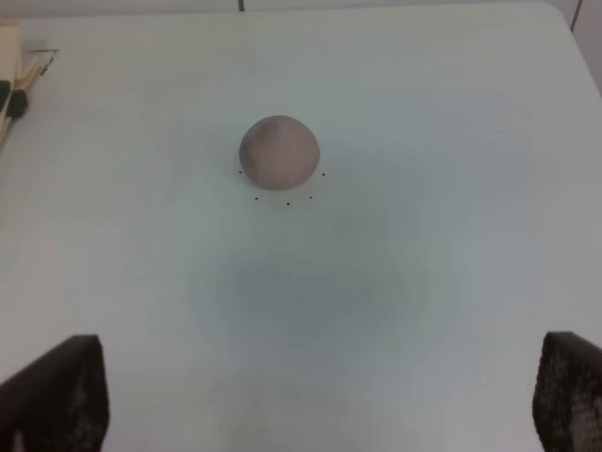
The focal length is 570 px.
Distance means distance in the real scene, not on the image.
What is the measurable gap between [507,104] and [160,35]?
41.2 centimetres

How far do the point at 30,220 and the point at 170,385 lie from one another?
214mm

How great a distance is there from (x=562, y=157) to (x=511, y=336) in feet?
0.67

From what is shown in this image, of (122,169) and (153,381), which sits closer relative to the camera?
(153,381)

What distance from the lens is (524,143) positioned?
1.767ft

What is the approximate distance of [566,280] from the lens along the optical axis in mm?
436

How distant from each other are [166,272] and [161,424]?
0.405 ft

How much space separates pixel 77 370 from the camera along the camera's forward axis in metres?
0.10

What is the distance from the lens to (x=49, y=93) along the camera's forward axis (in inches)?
24.68

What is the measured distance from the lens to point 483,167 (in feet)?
1.70

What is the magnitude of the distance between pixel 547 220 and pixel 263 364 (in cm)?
26.1

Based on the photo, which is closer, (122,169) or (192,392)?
(192,392)

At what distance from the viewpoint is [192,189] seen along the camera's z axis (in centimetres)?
51.7

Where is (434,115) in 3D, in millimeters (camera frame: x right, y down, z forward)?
(130, -111, 571)

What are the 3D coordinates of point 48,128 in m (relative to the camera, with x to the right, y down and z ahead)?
(-0.257, -0.099, 0.585)

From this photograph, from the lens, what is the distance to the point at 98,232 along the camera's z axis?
0.49m

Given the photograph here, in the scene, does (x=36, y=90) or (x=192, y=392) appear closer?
(x=192, y=392)

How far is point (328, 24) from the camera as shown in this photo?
2.294ft

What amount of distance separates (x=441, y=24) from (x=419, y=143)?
0.22 metres

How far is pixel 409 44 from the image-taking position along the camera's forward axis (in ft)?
2.17

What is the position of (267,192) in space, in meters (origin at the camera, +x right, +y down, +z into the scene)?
(-0.032, -0.031, 0.510)
